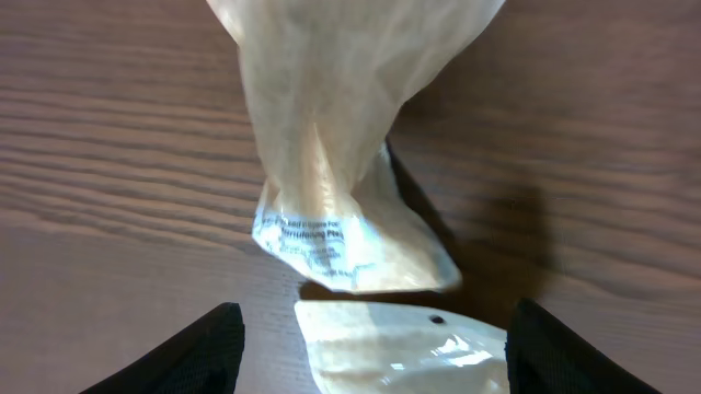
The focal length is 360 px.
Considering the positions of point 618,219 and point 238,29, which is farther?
point 618,219

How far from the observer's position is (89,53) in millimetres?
194

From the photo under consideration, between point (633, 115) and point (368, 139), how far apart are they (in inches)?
5.72

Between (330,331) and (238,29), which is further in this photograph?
(330,331)

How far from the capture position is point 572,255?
19.6 centimetres

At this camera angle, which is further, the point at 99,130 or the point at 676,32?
the point at 99,130

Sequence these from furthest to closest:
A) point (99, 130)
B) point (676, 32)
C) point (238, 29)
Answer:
point (99, 130) → point (676, 32) → point (238, 29)

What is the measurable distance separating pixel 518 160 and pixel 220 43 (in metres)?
0.170

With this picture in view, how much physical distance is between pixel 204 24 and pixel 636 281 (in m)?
0.275

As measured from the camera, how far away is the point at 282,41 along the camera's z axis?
0.129 metres

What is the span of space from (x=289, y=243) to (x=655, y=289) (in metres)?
0.205

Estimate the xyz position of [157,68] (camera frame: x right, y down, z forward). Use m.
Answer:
(-0.107, -0.070, 0.193)

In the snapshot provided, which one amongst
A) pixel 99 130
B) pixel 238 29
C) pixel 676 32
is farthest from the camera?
pixel 99 130

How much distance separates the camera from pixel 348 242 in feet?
0.475

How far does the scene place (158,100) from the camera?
19.6 cm

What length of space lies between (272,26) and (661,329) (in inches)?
10.14

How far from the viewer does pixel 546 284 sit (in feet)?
0.657

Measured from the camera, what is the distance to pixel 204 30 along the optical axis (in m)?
0.188

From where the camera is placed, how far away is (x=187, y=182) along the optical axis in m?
0.203

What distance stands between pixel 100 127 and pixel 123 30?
0.182ft

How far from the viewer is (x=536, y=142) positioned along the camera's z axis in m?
0.187

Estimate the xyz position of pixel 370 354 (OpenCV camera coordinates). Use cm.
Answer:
(1.0, 8.8, 19.9)

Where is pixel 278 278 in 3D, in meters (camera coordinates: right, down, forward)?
(-0.044, 0.048, 0.211)
